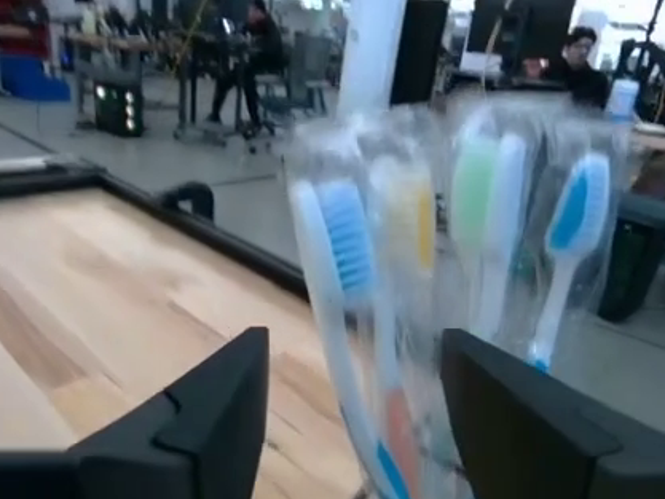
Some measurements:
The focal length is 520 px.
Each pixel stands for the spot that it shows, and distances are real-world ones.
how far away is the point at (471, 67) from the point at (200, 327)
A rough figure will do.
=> 3.4 m
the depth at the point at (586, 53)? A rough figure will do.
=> 3.1 m
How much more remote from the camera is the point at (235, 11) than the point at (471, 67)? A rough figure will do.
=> 1.2 m
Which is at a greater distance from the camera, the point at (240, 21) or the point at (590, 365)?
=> the point at (240, 21)
